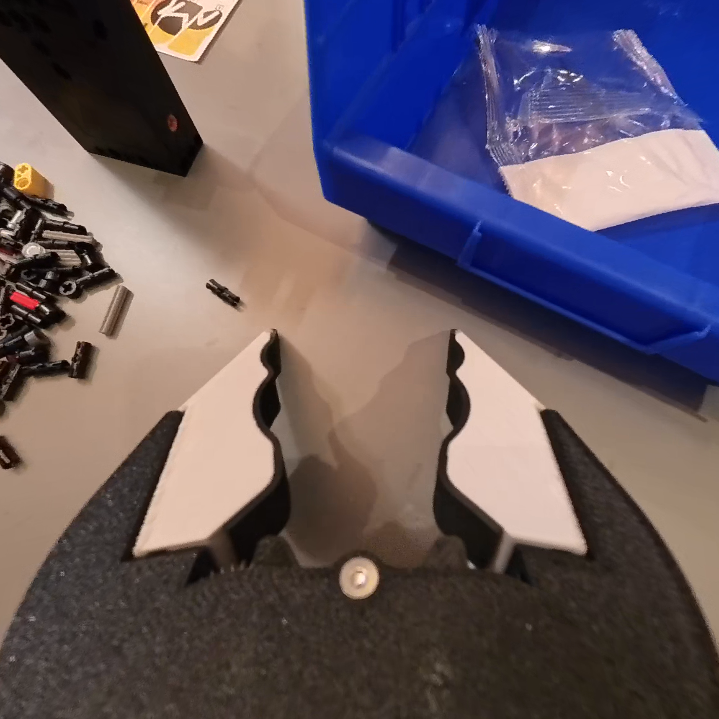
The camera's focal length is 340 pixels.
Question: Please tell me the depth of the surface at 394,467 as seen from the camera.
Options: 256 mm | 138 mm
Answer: 138 mm

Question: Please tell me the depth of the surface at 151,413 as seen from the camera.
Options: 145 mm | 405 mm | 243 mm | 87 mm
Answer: 145 mm

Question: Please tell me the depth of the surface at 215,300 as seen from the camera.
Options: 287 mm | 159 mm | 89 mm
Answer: 159 mm

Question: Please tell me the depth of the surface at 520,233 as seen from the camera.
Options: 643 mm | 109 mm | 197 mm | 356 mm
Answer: 109 mm

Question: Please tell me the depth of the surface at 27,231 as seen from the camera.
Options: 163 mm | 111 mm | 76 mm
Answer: 163 mm

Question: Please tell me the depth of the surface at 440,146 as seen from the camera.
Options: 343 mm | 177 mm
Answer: 177 mm

